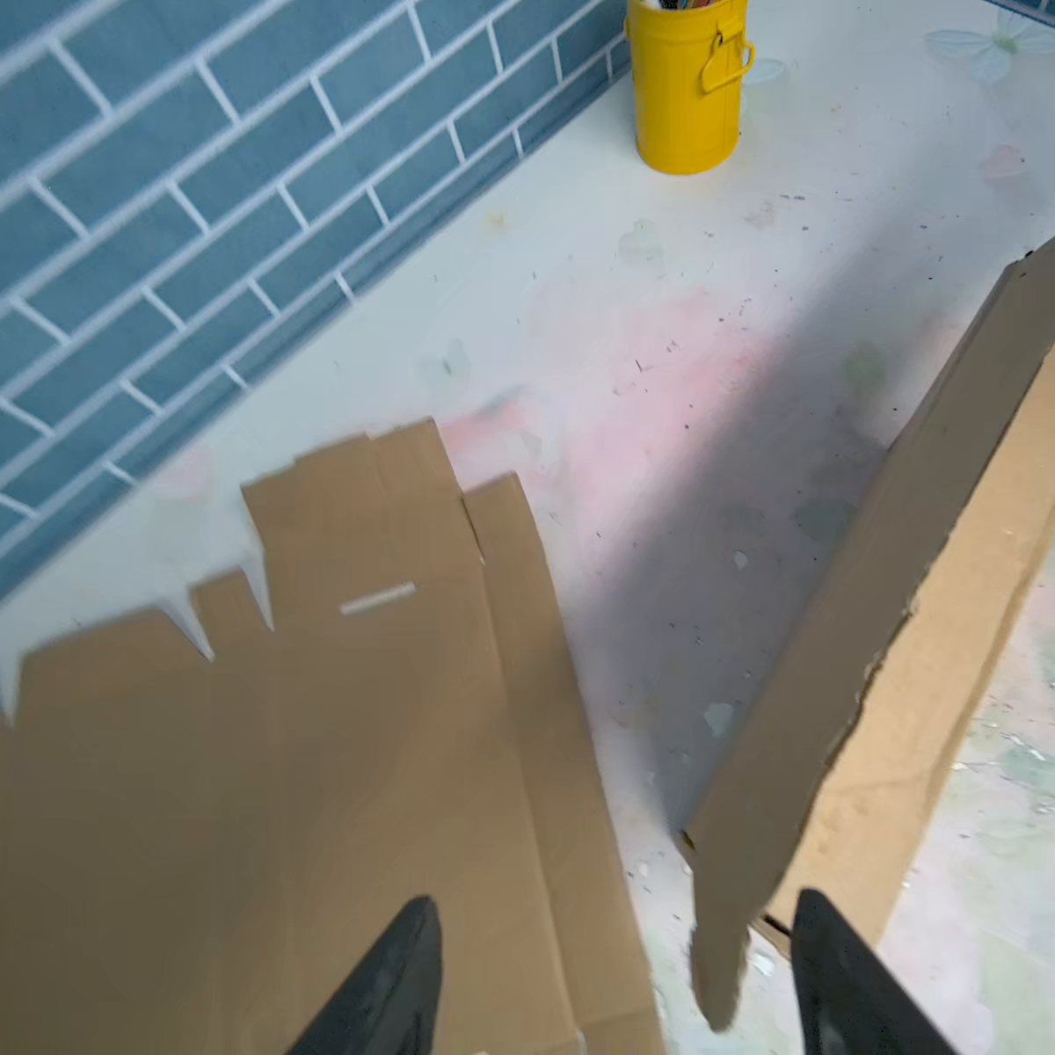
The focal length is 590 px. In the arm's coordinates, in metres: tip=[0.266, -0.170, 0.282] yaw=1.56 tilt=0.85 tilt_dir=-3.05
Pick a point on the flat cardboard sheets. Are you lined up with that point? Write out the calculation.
Flat cardboard sheets: at (247, 777)
Spot straight below the gripper: (656, 855)
Error right in the image ≈ -0.275 m
Error up in the image ≈ 0.045 m
Image right, in the arm's axes = (cos(yaw), sin(yaw)) = (cos(1.56), sin(1.56)) = (0.011, 1.000)
Image up, in the arm's axes = (-sin(yaw), cos(yaw)) = (-1.000, 0.011)
Move = error right × image right + error up × image up = -0.275 × (0.011, 1.000) + 0.045 × (-1.000, 0.011) = (-0.048, -0.275) m
Target = tip + move = (0.266, -0.170) + (-0.048, -0.275) = (0.218, -0.445) m
Length of the move = √((-0.048)² + (-0.275)²) = 0.279 m
Lined up (within 0.02 m)? 0.279 ≥ 0.02, so no
